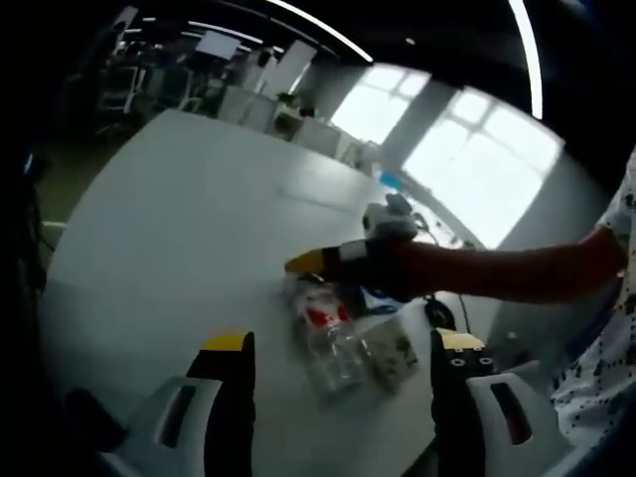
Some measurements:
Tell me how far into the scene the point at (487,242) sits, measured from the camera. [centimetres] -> About 202.9 centimetres
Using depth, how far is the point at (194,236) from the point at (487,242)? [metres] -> About 2.656 metres
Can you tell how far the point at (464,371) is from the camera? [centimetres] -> About 6.4 centimetres
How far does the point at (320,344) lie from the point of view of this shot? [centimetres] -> About 21.2 centimetres
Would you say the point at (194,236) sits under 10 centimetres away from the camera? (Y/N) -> N
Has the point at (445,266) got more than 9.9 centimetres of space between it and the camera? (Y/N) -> Y
